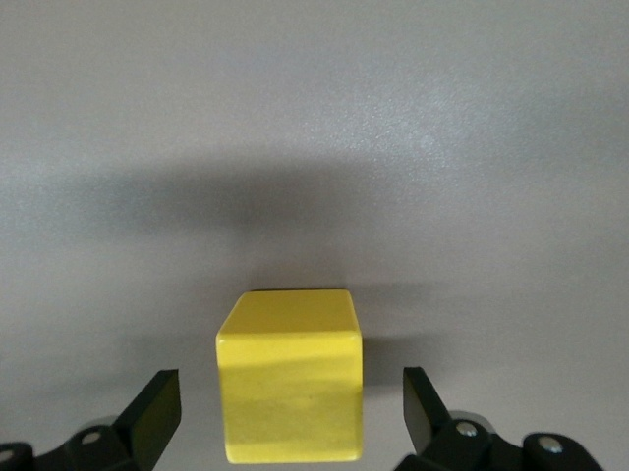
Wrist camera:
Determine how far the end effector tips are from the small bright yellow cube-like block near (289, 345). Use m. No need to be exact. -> 0.04
